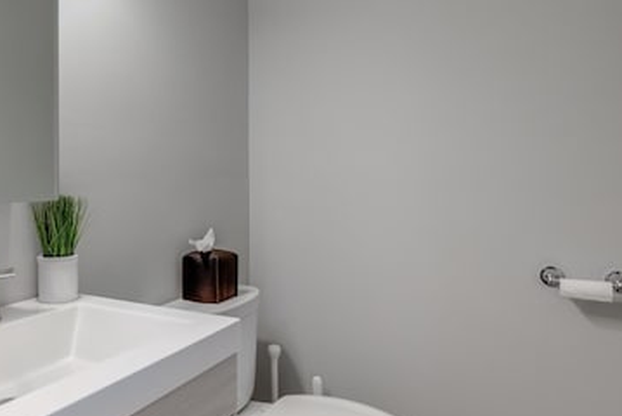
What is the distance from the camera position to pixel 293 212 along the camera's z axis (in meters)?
2.11

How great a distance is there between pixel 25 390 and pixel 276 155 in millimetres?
1337

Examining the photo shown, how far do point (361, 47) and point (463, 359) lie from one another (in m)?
1.15

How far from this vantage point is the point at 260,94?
214cm

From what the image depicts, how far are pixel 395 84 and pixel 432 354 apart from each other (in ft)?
3.14

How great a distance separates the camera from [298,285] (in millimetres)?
2115

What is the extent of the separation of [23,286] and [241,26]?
1359 mm

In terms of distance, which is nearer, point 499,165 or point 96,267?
point 96,267

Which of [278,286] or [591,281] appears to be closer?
[591,281]

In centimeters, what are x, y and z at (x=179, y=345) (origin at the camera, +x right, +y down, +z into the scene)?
(-23, 24, 91)

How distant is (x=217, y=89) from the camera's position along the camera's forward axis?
1.93 m

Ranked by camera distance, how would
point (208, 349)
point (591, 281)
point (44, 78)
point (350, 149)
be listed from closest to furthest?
point (208, 349)
point (44, 78)
point (591, 281)
point (350, 149)

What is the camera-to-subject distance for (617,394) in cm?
177

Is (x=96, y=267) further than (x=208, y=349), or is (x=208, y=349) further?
(x=96, y=267)

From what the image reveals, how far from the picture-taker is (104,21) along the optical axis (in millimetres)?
1369

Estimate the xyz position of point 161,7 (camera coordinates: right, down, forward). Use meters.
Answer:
(-0.48, -0.64, 1.60)

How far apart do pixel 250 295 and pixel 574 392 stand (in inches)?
40.8

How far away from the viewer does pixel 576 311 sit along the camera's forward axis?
70.4 inches

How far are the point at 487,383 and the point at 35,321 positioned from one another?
4.79 feet

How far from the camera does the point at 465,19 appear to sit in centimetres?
184

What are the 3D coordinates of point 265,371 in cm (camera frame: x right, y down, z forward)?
(-19, 66, 217)

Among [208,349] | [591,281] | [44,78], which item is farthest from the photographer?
[591,281]

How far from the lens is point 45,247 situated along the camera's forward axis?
1.19 metres
